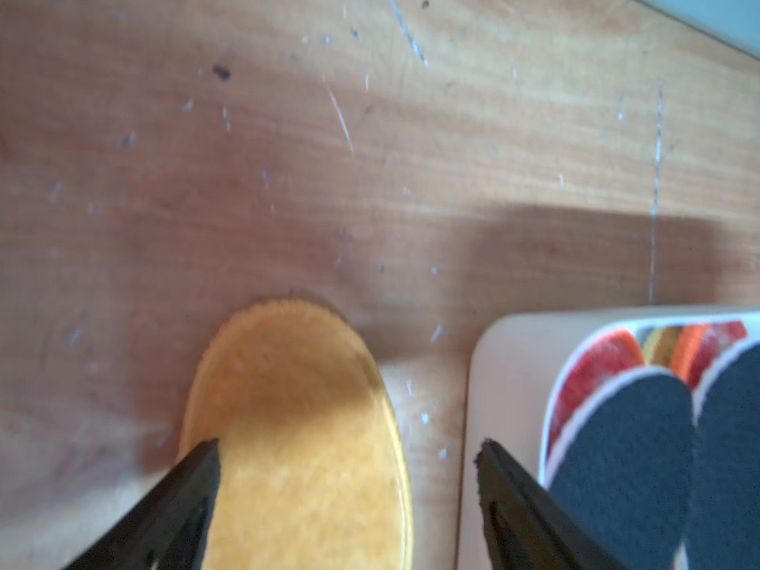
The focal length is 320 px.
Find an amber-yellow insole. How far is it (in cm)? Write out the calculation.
Position in the image: (289, 398)
Endpoints: (181, 435), (399, 435)
Apparent span = 399 - 181 = 218 px
Actual span ≈ 6.9 cm
Depth = focal length * actual span / apparent span = 320 * 6.9 / 218 = 10.1 cm
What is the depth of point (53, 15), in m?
0.078
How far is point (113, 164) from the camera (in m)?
0.085
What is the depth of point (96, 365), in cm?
8.8
